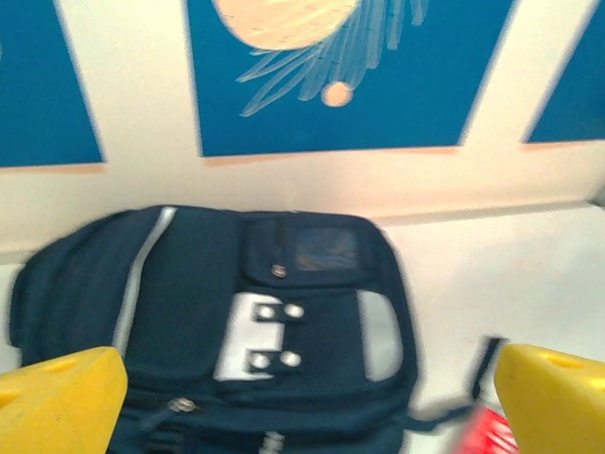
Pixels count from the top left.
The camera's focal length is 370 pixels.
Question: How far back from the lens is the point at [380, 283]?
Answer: 45 centimetres

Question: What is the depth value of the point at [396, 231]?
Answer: 63 centimetres

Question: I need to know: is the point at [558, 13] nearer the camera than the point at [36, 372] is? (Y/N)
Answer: N

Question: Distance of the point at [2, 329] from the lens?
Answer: 44 centimetres

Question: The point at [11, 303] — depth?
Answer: 41 centimetres

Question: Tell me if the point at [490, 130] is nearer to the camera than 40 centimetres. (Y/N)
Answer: N

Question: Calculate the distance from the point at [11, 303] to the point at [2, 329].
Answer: 7 centimetres

